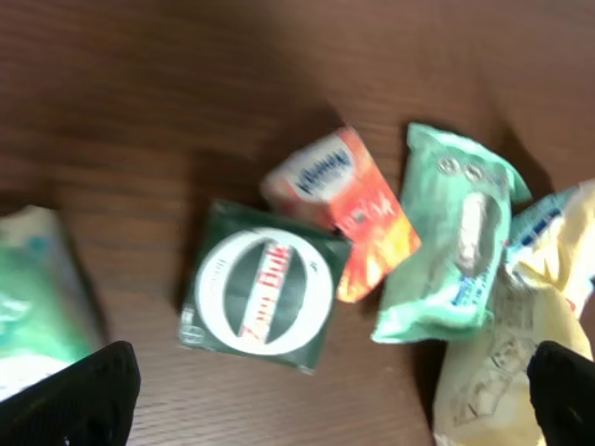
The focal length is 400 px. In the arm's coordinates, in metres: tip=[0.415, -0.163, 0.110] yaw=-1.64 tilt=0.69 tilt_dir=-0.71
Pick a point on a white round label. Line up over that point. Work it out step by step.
White round label: pixel (260, 288)
Spot straight below the gripper: (242, 319)
Error right in the image ≈ 0.006 m
Error up in the image ≈ 0.013 m
Image right, in the arm's axes = (cos(yaw), sin(yaw)) = (cos(-1.64), sin(-1.64)) = (-0.069, -0.998)
Image up, in the arm's axes = (-sin(yaw), cos(yaw)) = (0.998, -0.069)
Move = error right · image right + error up · image up = 0.006 · (-0.069, -0.998) + 0.013 · (0.998, -0.069) = (0.013, -0.007) m
Goal = tip + move = (0.415, -0.163) + (0.013, -0.007) = (0.428, -0.170) m
Length of the move = √(0.013² + (-0.007)²) = 0.015 m
Lined up already (within 0.02 m)? 0.015 < 0.02, so yes
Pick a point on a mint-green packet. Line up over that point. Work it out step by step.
Mint-green packet: pixel (451, 236)
Spot straight below the gripper: (242, 319)
Error right in the image ≈ 0.106 m
Error up in the image ≈ 0.037 m
Image right, in the arm's axes = (cos(yaw), sin(yaw)) = (cos(-1.64), sin(-1.64)) = (-0.069, -0.998)
Image up, in the arm's axes = (-sin(yaw), cos(yaw)) = (0.998, -0.069)
Move = error right · image right + error up · image up = 0.106 · (-0.069, -0.998) + 0.037 · (0.998, -0.069) = (0.030, -0.108) m
Goal = tip + move = (0.415, -0.163) + (0.030, -0.108) = (0.445, -0.271) m
Length of the move = √(0.030² + (-0.108)²) = 0.112 m
Lined up already (within 0.02 m)? 0.112 ≥ 0.02, so no
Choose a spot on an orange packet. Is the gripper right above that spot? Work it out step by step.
Orange packet: pixel (346, 203)
Spot straight below the gripper: (242, 319)
Error right in the image ≈ 0.049 m
Error up in the image ≈ 0.051 m
Image right, in the arm's axes = (cos(yaw), sin(yaw)) = (cos(-1.64), sin(-1.64)) = (-0.069, -0.998)
Image up, in the arm's axes = (-sin(yaw), cos(yaw)) = (0.998, -0.069)
Move = error right · image right + error up · image up = 0.049 · (-0.069, -0.998) + 0.051 · (0.998, -0.069) = (0.048, -0.052) m
Goal = tip + move = (0.415, -0.163) + (0.048, -0.052) = (0.463, -0.215) m
Length of the move = √(0.048² + (-0.052)²) = 0.071 m
Lined up (within 0.02 m)? 0.071 ≥ 0.02, so no
